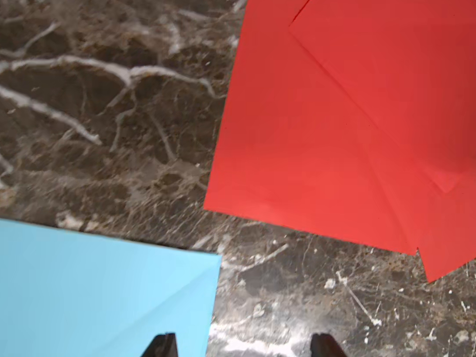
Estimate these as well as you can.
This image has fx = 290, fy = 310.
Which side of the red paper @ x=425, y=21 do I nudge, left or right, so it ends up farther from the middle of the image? Left.
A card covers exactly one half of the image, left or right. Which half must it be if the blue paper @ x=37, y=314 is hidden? Left.
